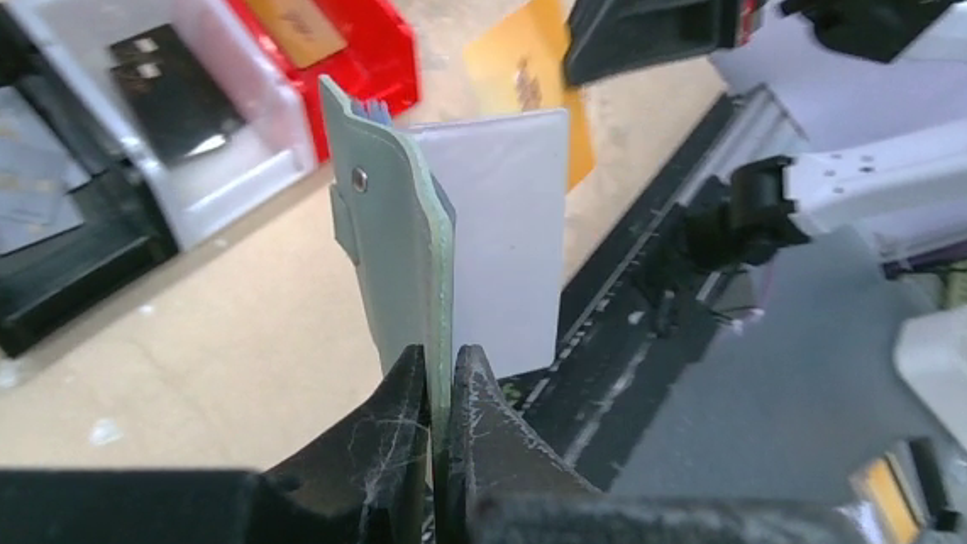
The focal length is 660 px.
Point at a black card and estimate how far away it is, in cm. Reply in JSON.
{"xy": [163, 92], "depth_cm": 50.4}
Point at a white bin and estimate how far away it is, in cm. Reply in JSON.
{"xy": [231, 160], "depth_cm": 51.7}
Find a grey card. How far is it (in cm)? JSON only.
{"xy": [2, 168], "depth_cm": 44.0}
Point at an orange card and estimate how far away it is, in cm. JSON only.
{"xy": [293, 16], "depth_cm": 57.8}
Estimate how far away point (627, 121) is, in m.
0.750
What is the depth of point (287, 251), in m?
0.520
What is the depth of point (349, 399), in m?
0.512
